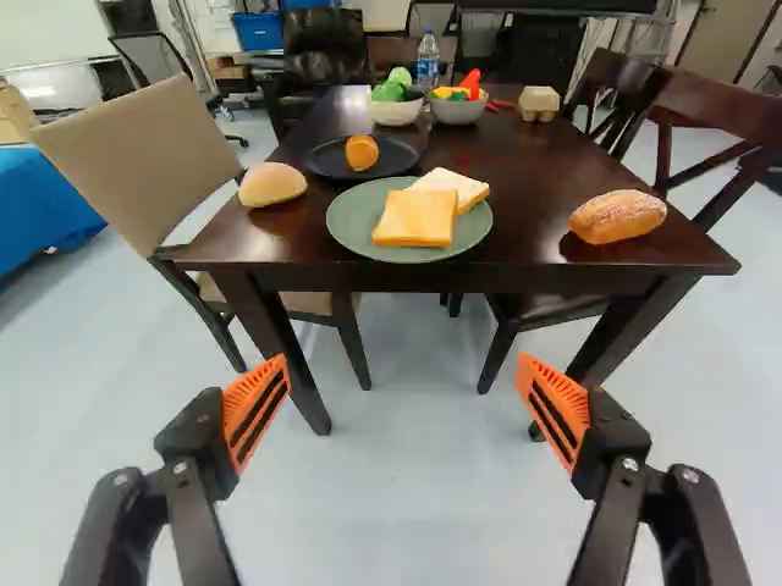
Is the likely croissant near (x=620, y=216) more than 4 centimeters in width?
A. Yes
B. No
A

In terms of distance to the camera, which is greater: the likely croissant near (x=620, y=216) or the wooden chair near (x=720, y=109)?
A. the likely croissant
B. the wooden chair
B

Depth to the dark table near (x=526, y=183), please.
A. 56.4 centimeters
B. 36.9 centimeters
A

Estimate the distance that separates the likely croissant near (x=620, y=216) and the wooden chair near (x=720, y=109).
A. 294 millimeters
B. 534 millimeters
B

